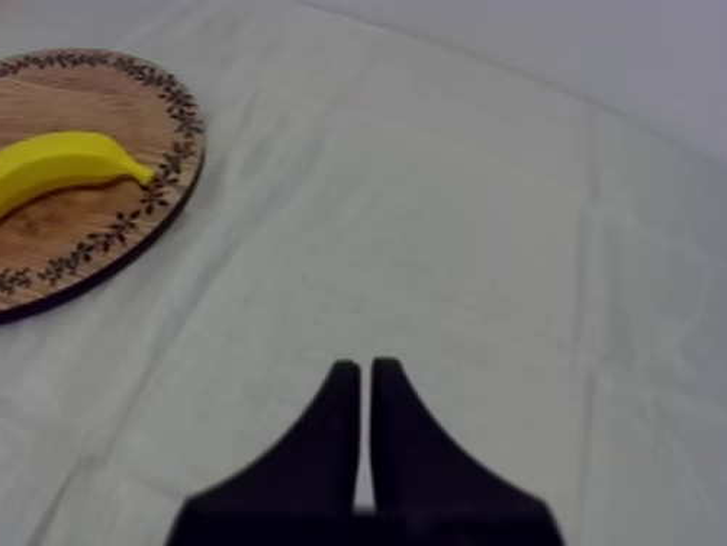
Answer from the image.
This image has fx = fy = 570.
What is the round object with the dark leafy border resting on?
A white cloth
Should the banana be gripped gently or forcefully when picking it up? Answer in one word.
Gently
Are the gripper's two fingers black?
Yes, they are black
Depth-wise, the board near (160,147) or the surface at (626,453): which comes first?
surface at (626,453)
